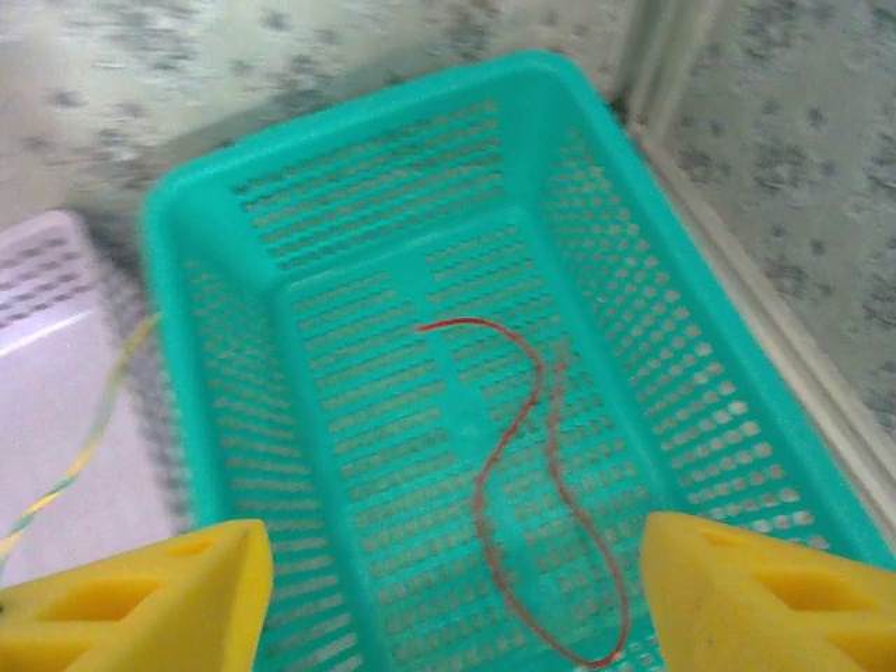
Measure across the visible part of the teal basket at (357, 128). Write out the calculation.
True span ≈ 26.0 cm
Edge pixels: (193, 507), (729, 298)
Span in the image = √((729 - 193)² + (507 - 298)²) = 575 px
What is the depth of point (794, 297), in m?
0.40
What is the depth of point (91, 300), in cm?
38.2
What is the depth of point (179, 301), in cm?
27.6
